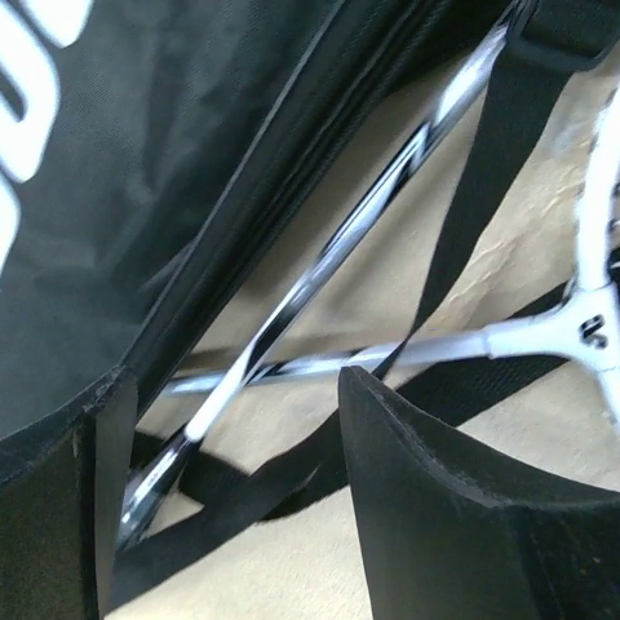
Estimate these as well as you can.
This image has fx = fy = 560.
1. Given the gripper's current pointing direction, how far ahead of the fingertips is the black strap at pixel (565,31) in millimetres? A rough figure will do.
In the pointing direction, the distance still to close between the jaws and the black strap at pixel (565,31) is 38mm.
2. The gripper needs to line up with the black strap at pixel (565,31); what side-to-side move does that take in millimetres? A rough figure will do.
With respect to the gripper tips, the lateral displacement of the black strap at pixel (565,31) is 69mm to the right.
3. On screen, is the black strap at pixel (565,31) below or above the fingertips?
In the photo, the black strap at pixel (565,31) is above the fingertips.
